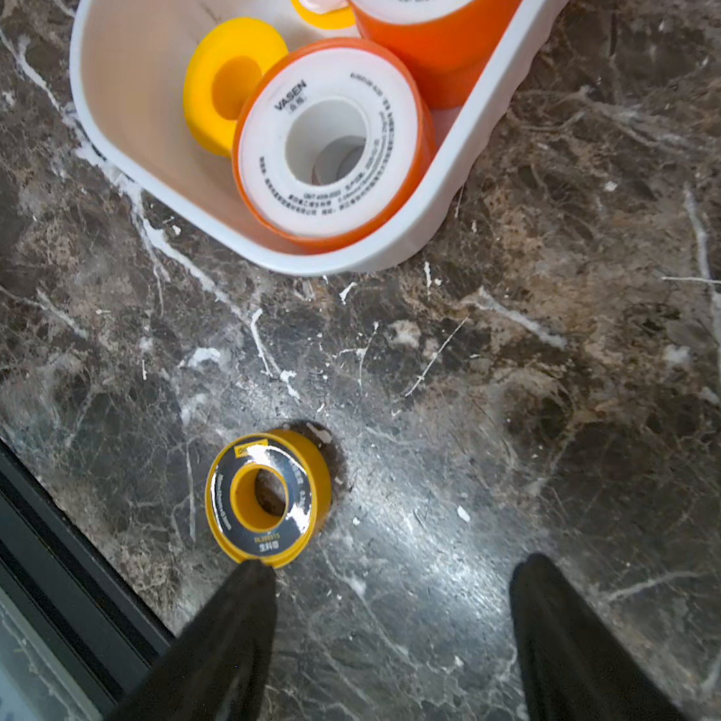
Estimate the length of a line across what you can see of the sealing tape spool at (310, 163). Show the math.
True size ≈ 7.0 cm
Edge pixels: (257, 217), (406, 68)
Size in pixels = √((406 − 257)² + (217 − 68)²) = 211 px
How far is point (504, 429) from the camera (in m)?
0.185
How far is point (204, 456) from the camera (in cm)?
22.3
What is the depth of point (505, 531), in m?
0.184
